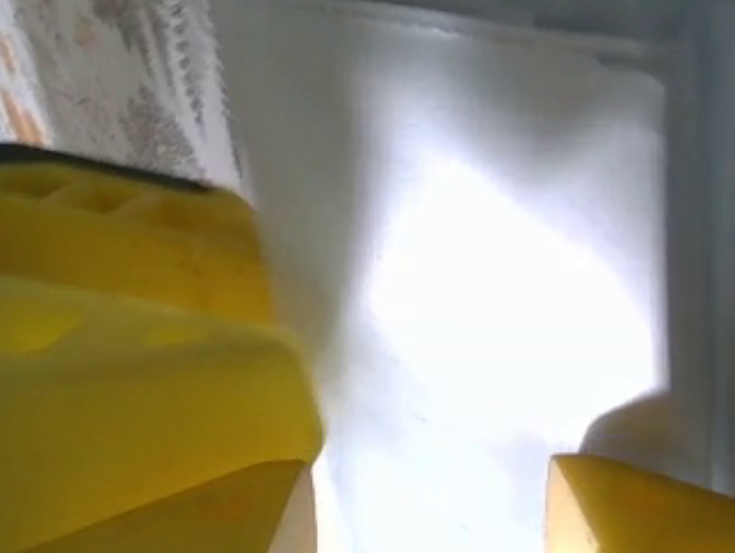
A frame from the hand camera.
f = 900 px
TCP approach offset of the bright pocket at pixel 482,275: 0.012 m.
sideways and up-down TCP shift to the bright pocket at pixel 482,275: Right 0.006 m and up 0.020 m.
